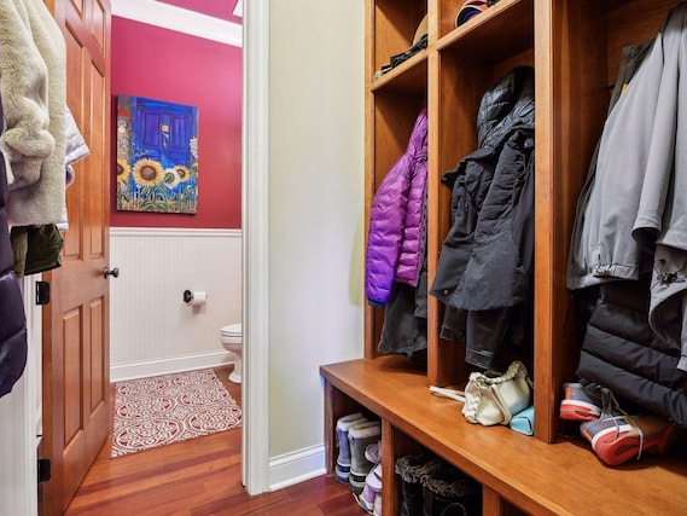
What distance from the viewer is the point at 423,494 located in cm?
122

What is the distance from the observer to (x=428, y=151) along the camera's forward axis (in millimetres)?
1470

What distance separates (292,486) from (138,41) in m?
3.14

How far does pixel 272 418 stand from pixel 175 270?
1785 mm

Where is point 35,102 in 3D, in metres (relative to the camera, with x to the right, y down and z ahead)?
(-0.58, -0.30, 0.69)

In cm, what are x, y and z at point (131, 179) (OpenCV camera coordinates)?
(-159, -59, 275)

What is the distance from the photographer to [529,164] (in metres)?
1.15

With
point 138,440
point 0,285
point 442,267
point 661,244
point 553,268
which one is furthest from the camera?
point 138,440

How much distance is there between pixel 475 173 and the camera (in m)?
1.26

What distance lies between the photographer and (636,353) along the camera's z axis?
34.8 inches

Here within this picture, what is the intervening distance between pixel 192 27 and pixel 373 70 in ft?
6.77

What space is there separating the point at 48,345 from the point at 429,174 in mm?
1463

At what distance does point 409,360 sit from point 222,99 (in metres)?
2.61

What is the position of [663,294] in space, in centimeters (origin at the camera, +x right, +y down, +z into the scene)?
(66, 8, 80)

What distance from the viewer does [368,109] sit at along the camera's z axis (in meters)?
1.73

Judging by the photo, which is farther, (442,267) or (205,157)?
(205,157)

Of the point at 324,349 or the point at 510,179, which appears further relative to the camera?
the point at 324,349

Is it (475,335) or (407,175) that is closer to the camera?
(475,335)

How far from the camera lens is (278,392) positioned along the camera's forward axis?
5.10ft

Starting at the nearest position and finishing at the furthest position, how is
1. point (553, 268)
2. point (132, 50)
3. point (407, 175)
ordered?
point (553, 268) → point (407, 175) → point (132, 50)

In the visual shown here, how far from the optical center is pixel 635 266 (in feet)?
2.86

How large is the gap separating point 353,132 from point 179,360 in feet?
7.31

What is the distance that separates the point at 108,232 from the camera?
1.88 m
